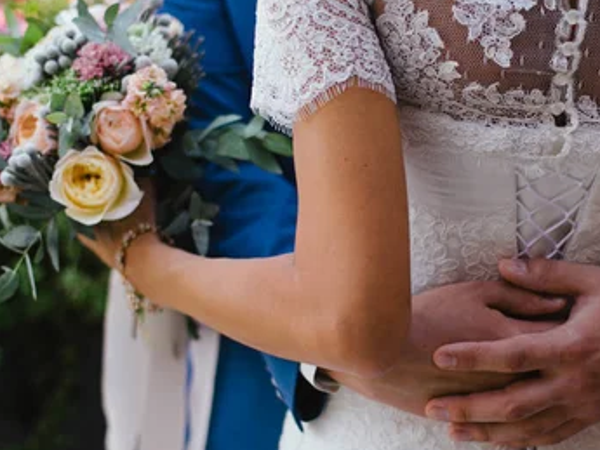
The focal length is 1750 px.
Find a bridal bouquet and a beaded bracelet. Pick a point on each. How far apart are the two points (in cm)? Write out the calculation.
Bridal bouquet: pixel (86, 134), depth ≈ 122.3 cm
Beaded bracelet: pixel (120, 264), depth ≈ 124.2 cm
Offset in the image plane ≈ 9.4 cm
Depth offset = 124.2 - 122.3 = 1.9 cm
Straight-line distance = sqrt(offset in the image plane^2 + depth offset^2) = sqrt(9.4^2 + 1.9^2) = 9.6 cm
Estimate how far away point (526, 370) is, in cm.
112.7
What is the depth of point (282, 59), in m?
1.031
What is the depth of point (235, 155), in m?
1.270
